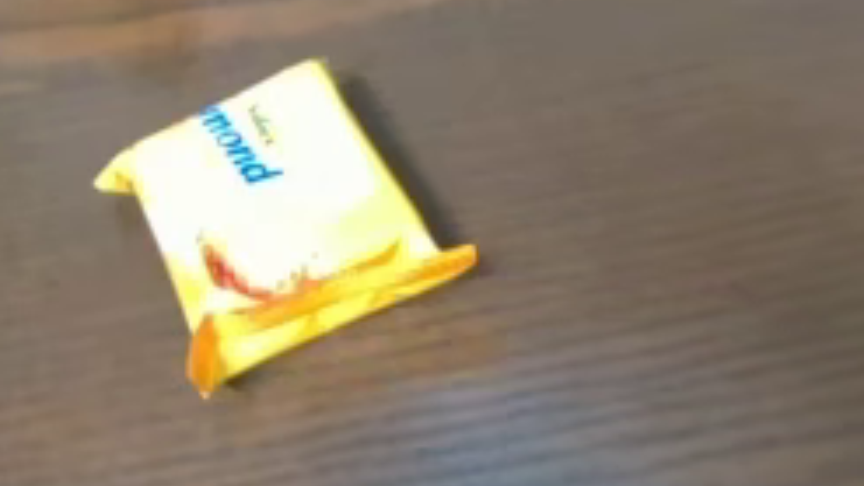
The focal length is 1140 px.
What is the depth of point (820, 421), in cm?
22.1
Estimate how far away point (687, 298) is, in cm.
23.9
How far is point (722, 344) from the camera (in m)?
0.232
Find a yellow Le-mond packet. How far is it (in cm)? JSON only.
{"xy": [285, 225], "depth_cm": 22.9}
